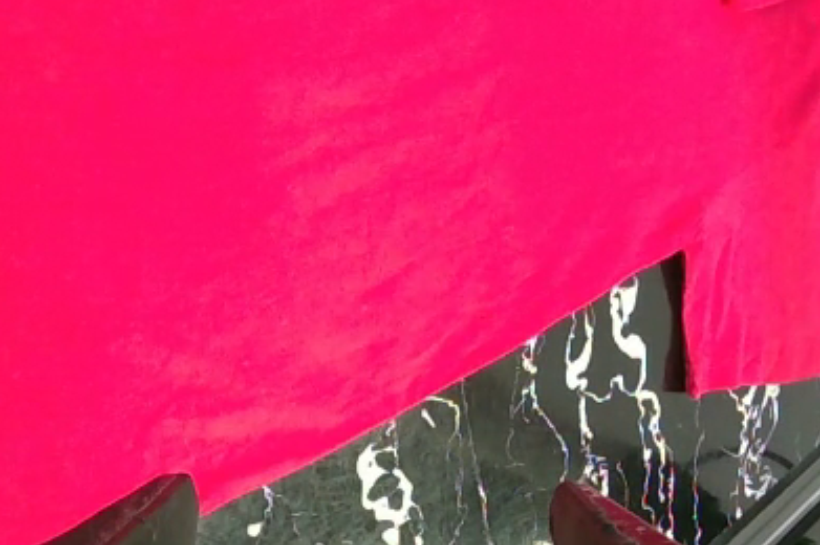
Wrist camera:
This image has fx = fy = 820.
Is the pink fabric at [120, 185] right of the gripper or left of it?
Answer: left
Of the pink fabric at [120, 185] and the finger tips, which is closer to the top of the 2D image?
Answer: the pink fabric at [120, 185]
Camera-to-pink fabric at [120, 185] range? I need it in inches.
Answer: 9.8 inches
